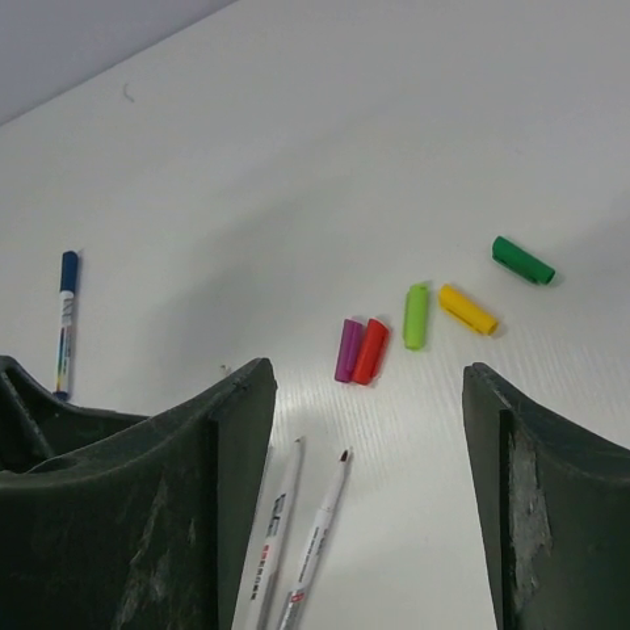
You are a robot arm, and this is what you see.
1. In the picture, is moving to the blue cap located at (70, 256) from the centre a move away from or towards the right edge?
(A) towards
(B) away from
B
2. Judging by the camera image, is 'the gripper is not to the right of the yellow cap located at (454, 302)' false or true?
(A) true
(B) false
A
3. If the camera panned right, would the blue cap located at (70, 256)'s distance from the centre of the view grow?
(A) no
(B) yes
B
4. Do you agree or disagree: the gripper isn't to the left of the green cap located at (507, 252) in the wrist camera image.
(A) agree
(B) disagree
B
5. If the green cap located at (507, 252) were pushed to the right in the image, would it end up nearer the photo's centre?
(A) yes
(B) no
B
